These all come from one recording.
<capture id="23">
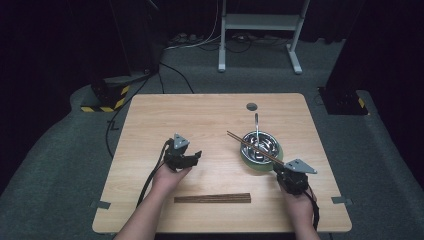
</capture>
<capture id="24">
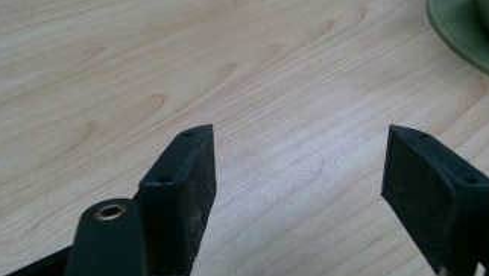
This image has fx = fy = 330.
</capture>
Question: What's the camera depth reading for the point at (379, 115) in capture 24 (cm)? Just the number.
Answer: 19.1

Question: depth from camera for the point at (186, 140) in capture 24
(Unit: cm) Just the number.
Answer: 9.3

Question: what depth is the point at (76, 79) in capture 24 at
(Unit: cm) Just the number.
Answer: 21.6

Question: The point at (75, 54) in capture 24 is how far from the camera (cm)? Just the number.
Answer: 23.0

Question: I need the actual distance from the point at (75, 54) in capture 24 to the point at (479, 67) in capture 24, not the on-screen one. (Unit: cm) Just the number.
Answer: 27.2

